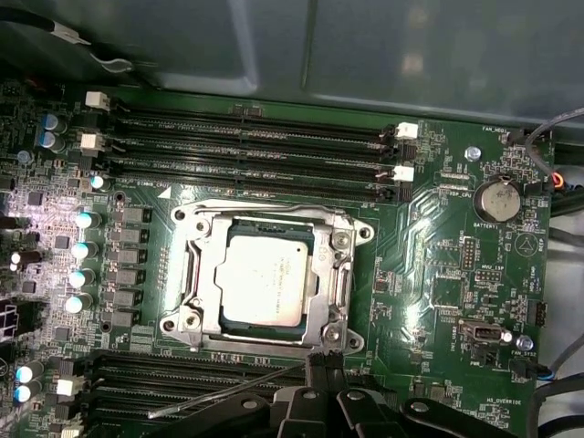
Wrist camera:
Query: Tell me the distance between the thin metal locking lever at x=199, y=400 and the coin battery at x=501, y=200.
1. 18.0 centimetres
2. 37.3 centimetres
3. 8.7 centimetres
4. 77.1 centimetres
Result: 1
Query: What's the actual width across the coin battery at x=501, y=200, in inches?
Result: 0.9 inches.
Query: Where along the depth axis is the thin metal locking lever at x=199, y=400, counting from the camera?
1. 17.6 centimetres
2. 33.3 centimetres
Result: 1
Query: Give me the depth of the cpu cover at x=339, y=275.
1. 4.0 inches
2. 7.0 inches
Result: 2
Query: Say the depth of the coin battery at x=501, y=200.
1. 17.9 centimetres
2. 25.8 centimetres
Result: 1
